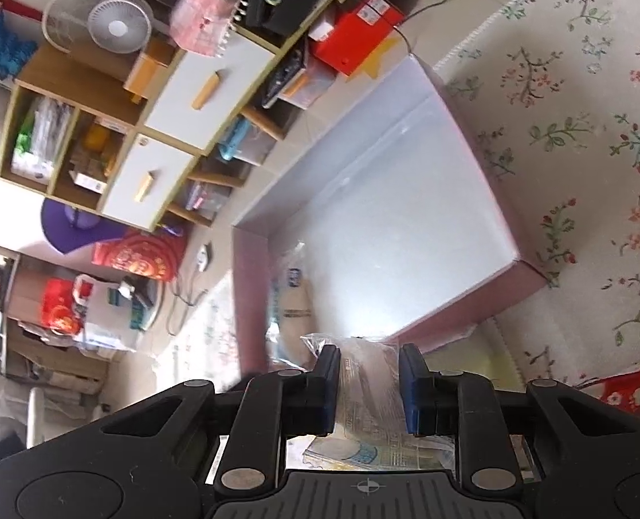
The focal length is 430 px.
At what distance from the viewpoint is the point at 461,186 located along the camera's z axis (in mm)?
279

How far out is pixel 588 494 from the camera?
0.150ft

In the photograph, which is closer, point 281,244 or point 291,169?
point 291,169

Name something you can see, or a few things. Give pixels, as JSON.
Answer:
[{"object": "clear-wrapped snack", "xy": [370, 372]}]

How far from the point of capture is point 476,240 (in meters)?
0.259

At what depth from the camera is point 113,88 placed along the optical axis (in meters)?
1.052

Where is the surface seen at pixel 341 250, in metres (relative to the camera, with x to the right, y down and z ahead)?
(0.018, -0.008, 0.359)

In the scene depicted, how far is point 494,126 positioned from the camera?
27.0 centimetres

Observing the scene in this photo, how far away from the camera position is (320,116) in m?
1.099

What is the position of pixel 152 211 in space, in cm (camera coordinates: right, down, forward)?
(-55.2, -15.3, 132.0)

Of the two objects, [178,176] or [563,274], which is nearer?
[563,274]

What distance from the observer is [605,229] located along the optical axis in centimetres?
19.3

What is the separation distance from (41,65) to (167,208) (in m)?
0.634

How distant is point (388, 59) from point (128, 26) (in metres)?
0.686

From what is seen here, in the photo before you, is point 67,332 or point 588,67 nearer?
point 588,67

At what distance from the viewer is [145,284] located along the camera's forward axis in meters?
1.768

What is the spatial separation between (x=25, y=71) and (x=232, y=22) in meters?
0.596

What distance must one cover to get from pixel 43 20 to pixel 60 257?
118.7 centimetres
